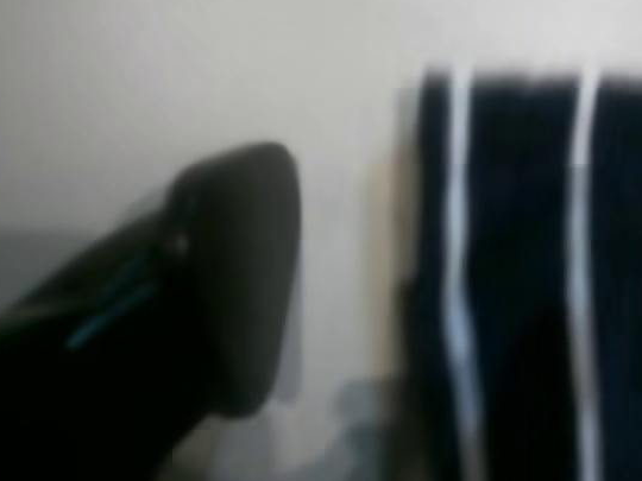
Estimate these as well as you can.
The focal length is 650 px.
Pixel (394, 447) is less than 30 centimetres from camera, true? Return a boolean.
True
How far does pixel (26, 227) lie from the point of view of this shot?
12.3 centimetres.
Could you estimate how far pixel (340, 463) is from the camera?
12.9 centimetres.
How much distance separates the camera from pixel (392, 391)?
12.6 centimetres.
What is the true 3D distance from pixel (394, 447) to pixel (193, 96)?
7.5 centimetres.
Is pixel (425, 251) less than 5.4 centimetres out from the lens? Return a boolean.
False
